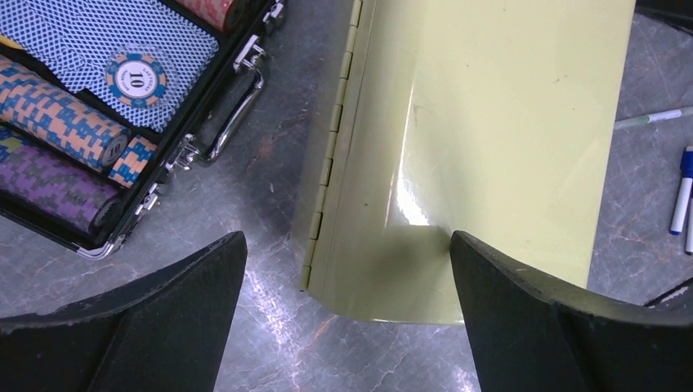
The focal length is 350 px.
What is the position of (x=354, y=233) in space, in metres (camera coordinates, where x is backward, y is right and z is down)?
(-0.149, 0.001, 0.015)

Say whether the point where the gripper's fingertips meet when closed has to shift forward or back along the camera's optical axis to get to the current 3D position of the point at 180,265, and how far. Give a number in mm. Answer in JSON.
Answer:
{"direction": "back", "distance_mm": 44}

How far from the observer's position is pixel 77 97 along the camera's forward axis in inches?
10.51

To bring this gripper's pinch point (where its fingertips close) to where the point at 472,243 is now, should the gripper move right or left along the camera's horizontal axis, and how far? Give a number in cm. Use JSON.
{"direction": "right", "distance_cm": 4.5}

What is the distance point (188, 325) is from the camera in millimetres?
95

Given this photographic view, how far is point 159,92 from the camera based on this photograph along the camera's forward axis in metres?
0.272

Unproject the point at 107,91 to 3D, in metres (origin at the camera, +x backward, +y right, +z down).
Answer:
(-0.271, -0.189, -0.082)

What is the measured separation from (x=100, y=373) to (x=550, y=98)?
7.47 inches

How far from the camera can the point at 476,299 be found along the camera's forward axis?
119 mm

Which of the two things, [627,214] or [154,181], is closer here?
[154,181]

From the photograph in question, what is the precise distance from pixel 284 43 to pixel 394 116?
224 millimetres

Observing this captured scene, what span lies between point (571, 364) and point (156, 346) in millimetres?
89

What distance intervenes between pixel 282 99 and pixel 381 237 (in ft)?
0.722

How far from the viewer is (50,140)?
0.817ft

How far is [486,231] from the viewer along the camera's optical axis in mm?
163

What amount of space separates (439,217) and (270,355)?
0.251 metres

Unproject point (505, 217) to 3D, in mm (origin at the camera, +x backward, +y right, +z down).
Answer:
(-165, 72, 10)

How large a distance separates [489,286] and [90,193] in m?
0.274

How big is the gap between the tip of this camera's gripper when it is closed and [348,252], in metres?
0.005

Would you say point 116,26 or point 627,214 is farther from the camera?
point 627,214

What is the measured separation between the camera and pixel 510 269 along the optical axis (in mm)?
101

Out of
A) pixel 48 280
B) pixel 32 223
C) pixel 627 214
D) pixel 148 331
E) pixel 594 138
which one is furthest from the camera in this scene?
pixel 627 214

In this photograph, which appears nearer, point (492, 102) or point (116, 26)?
point (492, 102)

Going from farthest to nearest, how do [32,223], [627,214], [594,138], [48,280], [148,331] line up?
[627,214]
[48,280]
[32,223]
[594,138]
[148,331]

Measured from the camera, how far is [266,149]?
0.323 meters

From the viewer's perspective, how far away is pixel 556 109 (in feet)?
0.548

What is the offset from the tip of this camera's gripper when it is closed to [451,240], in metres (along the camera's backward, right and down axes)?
(0.000, 0.044, 0.000)
